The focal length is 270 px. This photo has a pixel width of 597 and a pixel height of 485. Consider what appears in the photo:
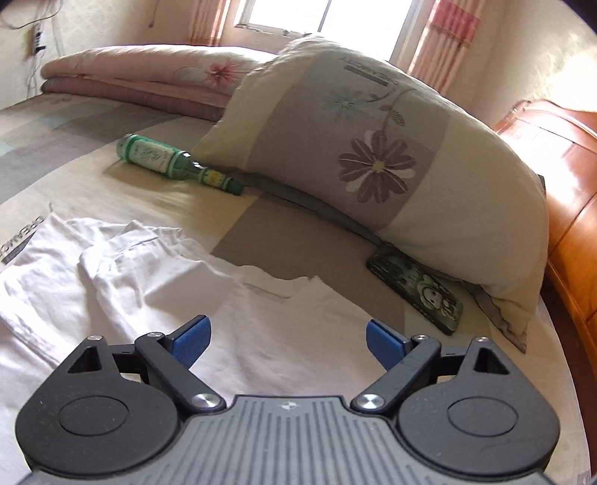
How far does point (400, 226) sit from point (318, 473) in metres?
0.38

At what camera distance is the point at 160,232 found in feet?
0.99

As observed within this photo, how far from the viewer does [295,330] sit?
0.25 meters

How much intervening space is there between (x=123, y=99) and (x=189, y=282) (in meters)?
0.78

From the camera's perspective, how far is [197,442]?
0.04m

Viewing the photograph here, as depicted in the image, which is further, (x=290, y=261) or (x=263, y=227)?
(x=263, y=227)

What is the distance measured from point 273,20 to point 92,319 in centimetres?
263.8

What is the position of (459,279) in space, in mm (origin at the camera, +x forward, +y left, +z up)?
(398, -281, -37)

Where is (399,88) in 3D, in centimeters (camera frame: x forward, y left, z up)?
(35.6, -17.5, 26.5)

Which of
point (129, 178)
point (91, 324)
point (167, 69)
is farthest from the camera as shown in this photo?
point (167, 69)

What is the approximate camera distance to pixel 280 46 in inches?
72.23

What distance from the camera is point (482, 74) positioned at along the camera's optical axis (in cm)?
145.3

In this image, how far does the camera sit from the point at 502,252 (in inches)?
12.86

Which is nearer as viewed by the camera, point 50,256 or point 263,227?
point 50,256

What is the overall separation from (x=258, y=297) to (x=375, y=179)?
227 millimetres

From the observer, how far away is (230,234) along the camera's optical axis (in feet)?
1.12

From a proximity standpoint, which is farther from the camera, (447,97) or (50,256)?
(447,97)

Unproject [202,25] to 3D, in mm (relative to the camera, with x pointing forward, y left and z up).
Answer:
(1682, 737, 1980)

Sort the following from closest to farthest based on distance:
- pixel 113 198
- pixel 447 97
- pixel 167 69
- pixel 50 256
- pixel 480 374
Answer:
1. pixel 480 374
2. pixel 50 256
3. pixel 113 198
4. pixel 167 69
5. pixel 447 97

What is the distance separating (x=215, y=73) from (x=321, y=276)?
0.54 metres

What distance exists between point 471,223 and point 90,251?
0.49 metres

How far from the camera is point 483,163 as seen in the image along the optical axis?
0.33 m

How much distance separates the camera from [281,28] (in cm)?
177.8
